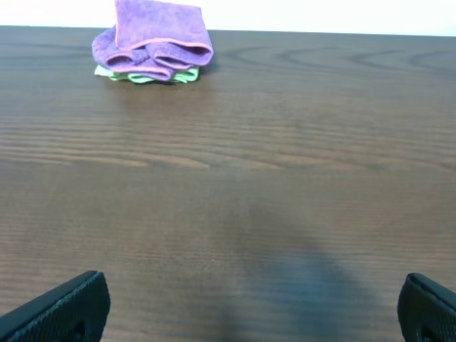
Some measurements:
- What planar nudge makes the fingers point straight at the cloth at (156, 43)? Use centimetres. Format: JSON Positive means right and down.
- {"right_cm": -11.8, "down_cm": -4.8}
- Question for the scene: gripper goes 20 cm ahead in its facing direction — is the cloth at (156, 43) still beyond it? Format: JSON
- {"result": true}
